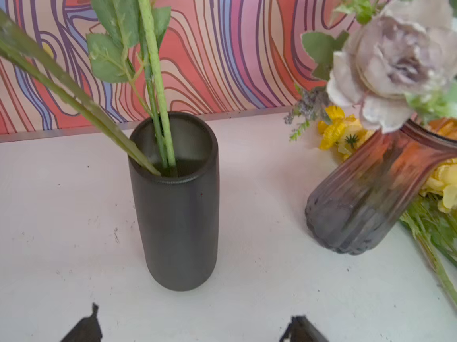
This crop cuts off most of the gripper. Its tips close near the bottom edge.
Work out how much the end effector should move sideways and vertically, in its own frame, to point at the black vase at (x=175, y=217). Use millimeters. It's 13 millimeters to the left and 33 millimeters down.
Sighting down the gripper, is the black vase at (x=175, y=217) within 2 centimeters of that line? no
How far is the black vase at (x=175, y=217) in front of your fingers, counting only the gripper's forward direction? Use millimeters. The black vase at (x=175, y=217) is 119 millimeters ahead.
